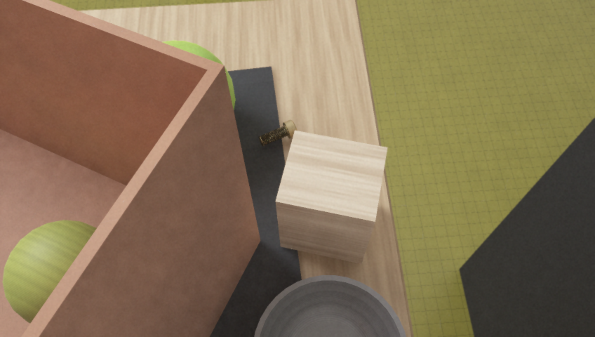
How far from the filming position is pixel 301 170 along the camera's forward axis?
270 mm

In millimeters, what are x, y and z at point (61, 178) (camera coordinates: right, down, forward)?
(-160, 7, 342)

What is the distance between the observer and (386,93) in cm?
146.4

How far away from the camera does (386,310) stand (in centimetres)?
27.5

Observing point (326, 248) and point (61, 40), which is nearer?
point (61, 40)

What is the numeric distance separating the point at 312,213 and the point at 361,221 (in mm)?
26

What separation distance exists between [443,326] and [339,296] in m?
0.956

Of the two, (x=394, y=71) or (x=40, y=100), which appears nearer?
(x=40, y=100)

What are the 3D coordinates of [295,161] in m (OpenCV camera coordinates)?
(-0.001, -0.004, 0.272)

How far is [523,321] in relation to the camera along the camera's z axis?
2.916ft

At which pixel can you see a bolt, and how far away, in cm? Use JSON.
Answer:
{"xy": [278, 133], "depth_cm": 35.1}

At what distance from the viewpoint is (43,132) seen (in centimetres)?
32.1

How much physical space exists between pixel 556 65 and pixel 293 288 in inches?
58.91

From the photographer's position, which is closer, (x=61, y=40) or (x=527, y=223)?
(x=61, y=40)

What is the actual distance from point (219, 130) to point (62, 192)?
0.641 ft

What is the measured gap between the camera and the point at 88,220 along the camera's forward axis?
32.8cm

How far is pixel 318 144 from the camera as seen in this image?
0.277 m

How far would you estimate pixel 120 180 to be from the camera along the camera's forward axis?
336 mm
